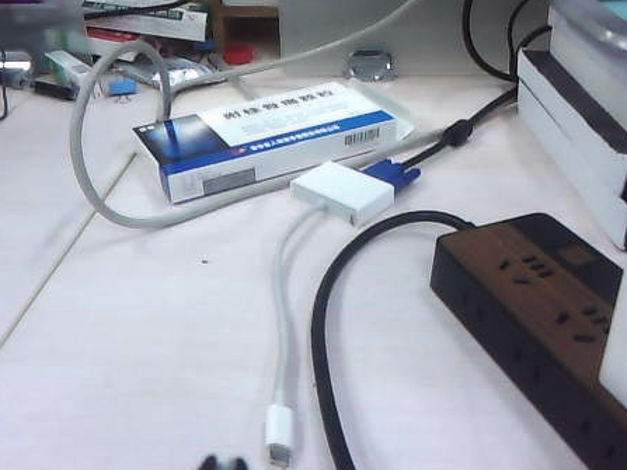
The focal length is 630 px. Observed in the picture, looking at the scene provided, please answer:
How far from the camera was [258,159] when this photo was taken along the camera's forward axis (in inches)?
17.61

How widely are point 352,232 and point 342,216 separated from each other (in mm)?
15

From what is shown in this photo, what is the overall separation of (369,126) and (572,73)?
0.154 metres

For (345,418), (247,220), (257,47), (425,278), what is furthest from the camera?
(257,47)

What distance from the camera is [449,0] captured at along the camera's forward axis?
576 mm

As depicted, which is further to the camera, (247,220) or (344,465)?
(247,220)

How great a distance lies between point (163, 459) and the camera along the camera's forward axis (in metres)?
0.266

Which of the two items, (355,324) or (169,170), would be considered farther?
(169,170)

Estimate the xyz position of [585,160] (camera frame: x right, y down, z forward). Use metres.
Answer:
(0.174, -0.048, 0.417)

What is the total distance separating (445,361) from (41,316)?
0.213 m

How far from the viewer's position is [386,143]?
19.45 inches

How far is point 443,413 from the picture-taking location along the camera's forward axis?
28.4 centimetres

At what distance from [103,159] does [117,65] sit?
0.187 meters

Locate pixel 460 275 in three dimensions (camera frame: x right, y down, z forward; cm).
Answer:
(7.3, 2.0, 32.1)

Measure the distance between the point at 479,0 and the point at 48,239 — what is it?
16.32 inches

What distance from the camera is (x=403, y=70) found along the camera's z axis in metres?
0.622

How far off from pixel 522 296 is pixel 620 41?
0.622ft

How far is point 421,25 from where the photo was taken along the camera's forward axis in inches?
23.38

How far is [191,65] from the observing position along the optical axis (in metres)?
0.641

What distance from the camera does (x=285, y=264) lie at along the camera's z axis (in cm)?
37.7

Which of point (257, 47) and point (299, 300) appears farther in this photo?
point (257, 47)

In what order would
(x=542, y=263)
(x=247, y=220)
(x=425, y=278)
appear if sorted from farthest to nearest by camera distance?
(x=247, y=220), (x=425, y=278), (x=542, y=263)

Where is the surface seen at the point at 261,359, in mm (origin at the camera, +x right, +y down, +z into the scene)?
(-25, 61, 312)
